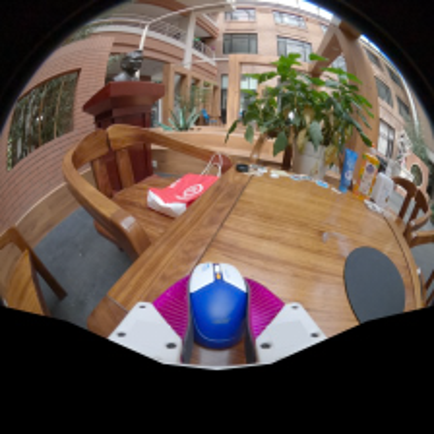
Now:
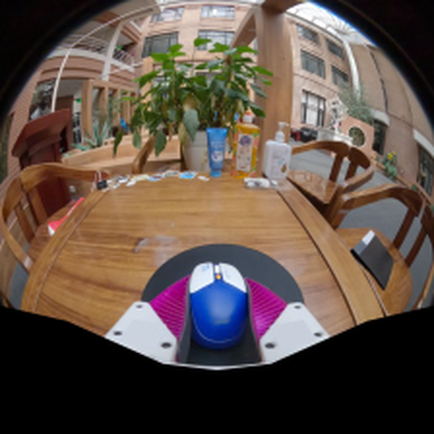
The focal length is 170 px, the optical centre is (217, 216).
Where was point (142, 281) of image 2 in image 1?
[338, 267]
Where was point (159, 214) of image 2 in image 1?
[323, 213]
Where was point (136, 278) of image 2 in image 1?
[333, 264]
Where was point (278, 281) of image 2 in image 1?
[397, 278]
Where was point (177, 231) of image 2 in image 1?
[343, 231]
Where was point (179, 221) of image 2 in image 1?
[341, 224]
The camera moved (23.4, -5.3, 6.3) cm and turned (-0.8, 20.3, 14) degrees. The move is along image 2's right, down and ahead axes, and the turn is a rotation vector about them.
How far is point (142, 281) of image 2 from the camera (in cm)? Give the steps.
In image 1: (338, 267)
Lens distortion: too large to triangulate
Estimated depth ≈ 21.2 cm
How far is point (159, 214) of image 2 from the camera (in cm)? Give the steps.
In image 1: (323, 213)
Lens distortion: too large to triangulate
Estimated depth ≈ 35.5 cm
